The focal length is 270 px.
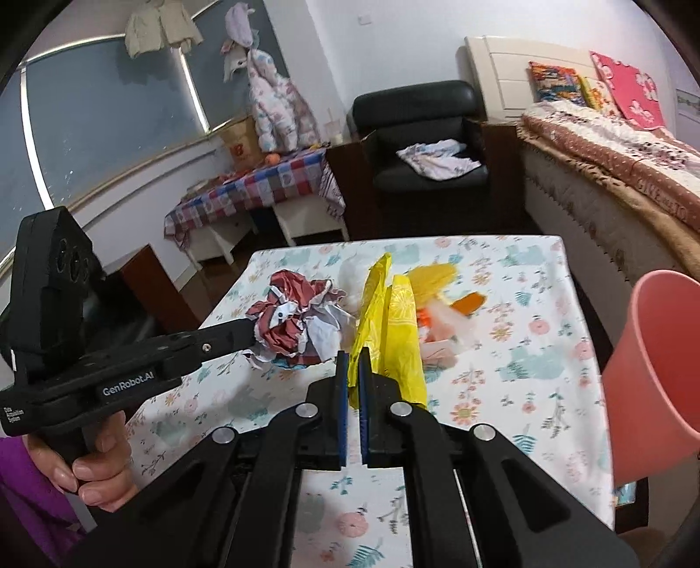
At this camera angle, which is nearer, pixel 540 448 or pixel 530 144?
pixel 540 448

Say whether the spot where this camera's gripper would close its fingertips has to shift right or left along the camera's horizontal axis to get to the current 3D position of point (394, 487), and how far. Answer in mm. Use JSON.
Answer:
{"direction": "right", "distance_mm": 30}

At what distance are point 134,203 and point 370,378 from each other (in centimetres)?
199.9

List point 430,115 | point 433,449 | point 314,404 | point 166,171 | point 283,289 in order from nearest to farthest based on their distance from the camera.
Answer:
point 433,449 → point 314,404 → point 283,289 → point 430,115 → point 166,171

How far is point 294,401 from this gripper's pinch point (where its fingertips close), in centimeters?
14.3

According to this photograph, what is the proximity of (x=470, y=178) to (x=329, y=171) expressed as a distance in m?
0.658

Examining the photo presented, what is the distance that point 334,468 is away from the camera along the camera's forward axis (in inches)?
2.61

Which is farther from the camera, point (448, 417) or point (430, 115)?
point (430, 115)

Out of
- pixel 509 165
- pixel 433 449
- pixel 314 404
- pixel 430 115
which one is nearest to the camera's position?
pixel 433 449

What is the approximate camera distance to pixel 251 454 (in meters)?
0.061

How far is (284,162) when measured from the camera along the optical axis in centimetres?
134.1

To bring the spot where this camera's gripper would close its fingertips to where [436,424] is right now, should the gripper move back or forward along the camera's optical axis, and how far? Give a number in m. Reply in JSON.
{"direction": "back", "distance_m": 0.058}

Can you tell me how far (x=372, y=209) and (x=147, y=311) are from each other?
43.33 inches

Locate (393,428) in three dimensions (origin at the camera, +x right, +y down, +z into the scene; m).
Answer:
(0.013, 0.043, 0.074)

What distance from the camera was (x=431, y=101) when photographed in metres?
1.295

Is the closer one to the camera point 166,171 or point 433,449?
point 433,449

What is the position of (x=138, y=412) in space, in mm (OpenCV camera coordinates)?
(-300, 175, 260)

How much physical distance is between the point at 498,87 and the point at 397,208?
1.121m

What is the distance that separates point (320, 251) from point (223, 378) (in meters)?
0.251

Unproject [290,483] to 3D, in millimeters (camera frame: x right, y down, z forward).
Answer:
(-15, 47, 51)

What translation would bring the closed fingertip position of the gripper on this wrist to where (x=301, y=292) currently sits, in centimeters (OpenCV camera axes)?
(-3.6, -3.4, 5.7)

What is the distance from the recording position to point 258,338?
0.160 metres

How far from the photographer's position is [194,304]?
59.38 inches

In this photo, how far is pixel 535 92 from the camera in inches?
41.39

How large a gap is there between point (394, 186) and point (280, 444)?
1227 millimetres

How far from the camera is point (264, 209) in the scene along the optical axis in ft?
6.282

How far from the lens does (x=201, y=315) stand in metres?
1.389
